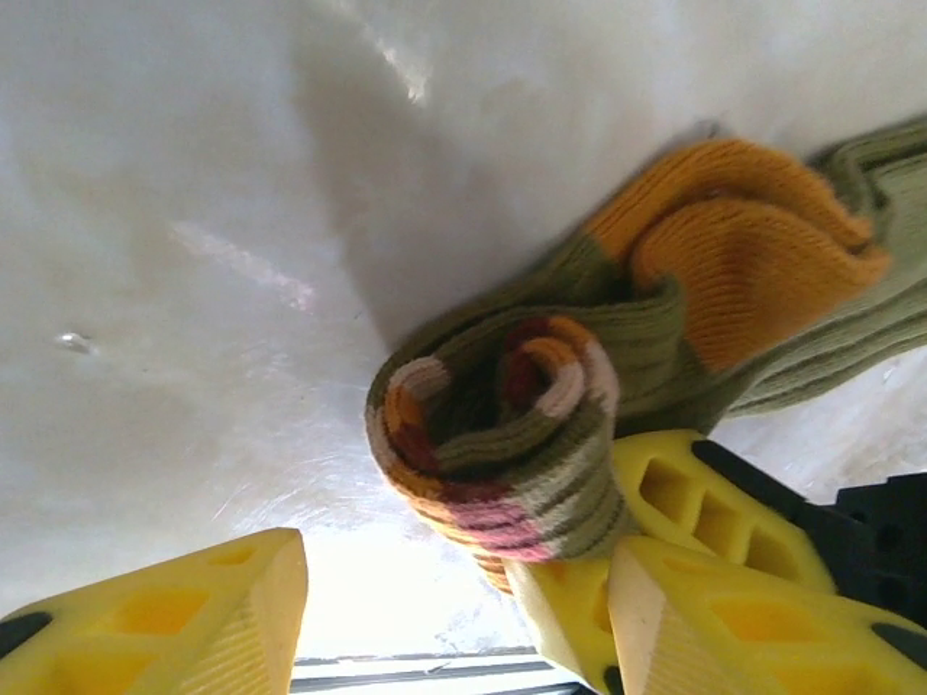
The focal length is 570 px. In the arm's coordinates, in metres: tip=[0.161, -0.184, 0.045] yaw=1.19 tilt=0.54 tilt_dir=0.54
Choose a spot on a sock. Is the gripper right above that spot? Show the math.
Sock: pixel (732, 228)
Going straight down, the gripper lands at: (448, 538)
Offset right in the picture ≈ 0.065 m
Offset up in the picture ≈ 0.034 m
Picture right, in the arm's axes = (cos(yaw), sin(yaw)) = (cos(1.19), sin(1.19)) = (0.372, 0.928)
Picture up, in the arm's axes = (-sin(yaw), cos(yaw)) = (-0.928, 0.372)
Move = offset right × picture right + offset up × picture up = 0.065 × (0.372, 0.928) + 0.034 × (-0.928, 0.372) = (-0.007, 0.073) m
Target = tip + move = (0.161, -0.184) + (-0.007, 0.073) = (0.154, -0.111) m
Length of the move = √((-0.007)² + 0.073²) = 0.073 m
Lined up (within 0.02 m)? 0.073 ≥ 0.02, so no
